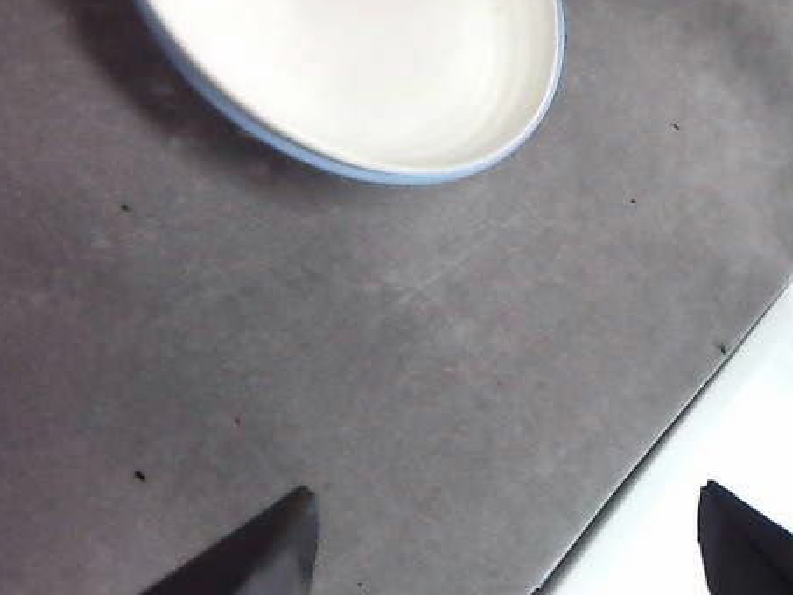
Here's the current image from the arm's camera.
Along the gripper's pointing direction, the white plate located at column 340, row 25 lies ahead of the fingertips by 36.1 cm.
To line the gripper up with the white plate located at column 340, row 25, it should move 9.4 cm to the left and 6.7 cm up.
